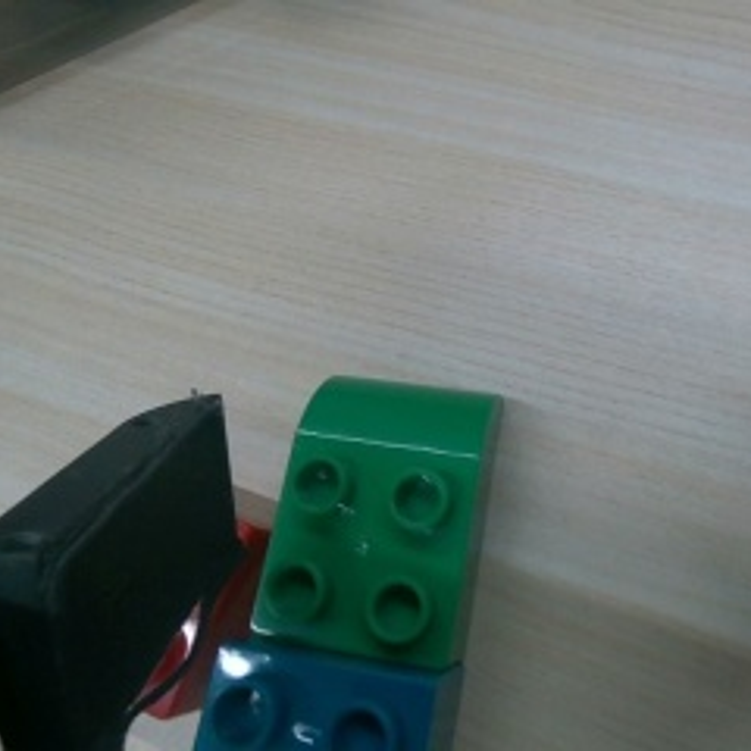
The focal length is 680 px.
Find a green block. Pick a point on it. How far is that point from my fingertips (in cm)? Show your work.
Where the fingertips would meet: pixel (531, 414), depth ≈ 11.2 cm
Green block: pixel (364, 589), depth ≈ 10.3 cm
Forward = object depth - fingertip depth = 10.3 - 11.2 = -0.9 cm
Right of the fingertips ≈ -2.6 cm
Down from the fingertips ≈ 2.6 cm
Straight-line distance = √(forward² + right² + down²) = √((-0.9)² + (-2.6)² + 2.6²) = 3.8 cm
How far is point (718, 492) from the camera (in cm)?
12.2
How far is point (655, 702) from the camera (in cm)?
11.3
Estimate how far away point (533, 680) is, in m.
0.116
